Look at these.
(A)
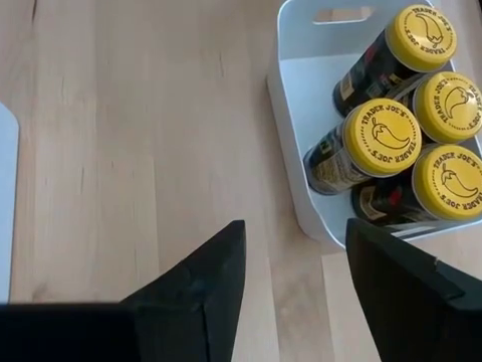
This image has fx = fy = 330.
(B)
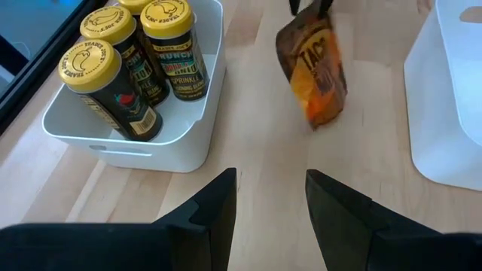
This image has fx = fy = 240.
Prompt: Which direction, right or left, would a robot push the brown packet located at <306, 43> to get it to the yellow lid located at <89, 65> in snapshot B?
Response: left

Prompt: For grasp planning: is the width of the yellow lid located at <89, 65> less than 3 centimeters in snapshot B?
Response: no

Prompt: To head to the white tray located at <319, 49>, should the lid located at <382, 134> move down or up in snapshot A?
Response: up

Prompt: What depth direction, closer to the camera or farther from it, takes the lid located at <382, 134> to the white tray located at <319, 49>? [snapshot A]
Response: farther

